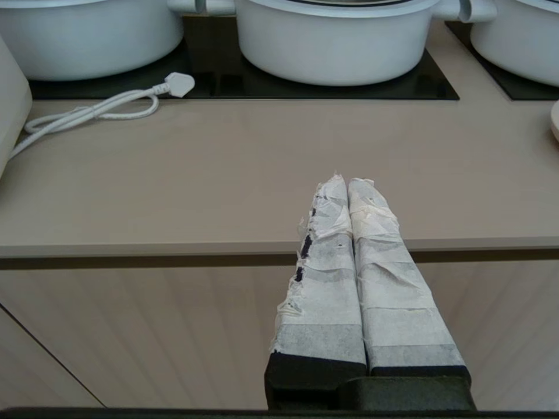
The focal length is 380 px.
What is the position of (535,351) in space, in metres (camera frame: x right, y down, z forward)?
(0.379, 0.211, 0.520)

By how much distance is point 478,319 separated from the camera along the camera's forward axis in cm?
45.3

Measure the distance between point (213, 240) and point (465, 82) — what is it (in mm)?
478

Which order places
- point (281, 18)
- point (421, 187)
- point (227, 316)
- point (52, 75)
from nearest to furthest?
point (421, 187)
point (227, 316)
point (281, 18)
point (52, 75)

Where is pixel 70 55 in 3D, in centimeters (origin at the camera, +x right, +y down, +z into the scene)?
(-29.1, -21.6, 56.4)

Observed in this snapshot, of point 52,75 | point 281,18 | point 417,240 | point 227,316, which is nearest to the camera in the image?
point 417,240

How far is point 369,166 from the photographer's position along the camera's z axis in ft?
1.45

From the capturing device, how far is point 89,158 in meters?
0.47

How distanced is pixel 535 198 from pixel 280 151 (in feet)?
0.97

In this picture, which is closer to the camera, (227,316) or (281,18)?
(227,316)

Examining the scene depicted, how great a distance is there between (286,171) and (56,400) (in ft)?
1.79

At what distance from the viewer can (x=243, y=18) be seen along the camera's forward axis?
584mm

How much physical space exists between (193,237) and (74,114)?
10.62 inches

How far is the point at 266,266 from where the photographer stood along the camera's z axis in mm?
389

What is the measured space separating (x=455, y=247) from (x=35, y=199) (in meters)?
0.44

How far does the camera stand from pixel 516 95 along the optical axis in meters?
0.55

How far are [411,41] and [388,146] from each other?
0.649 feet

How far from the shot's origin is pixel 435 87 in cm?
57.1

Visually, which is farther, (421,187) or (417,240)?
(421,187)

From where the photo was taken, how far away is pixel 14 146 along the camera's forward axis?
1.590 feet

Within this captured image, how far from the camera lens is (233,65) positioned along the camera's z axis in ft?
2.07

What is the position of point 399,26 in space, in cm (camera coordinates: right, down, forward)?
(16.7, -25.4, 51.3)
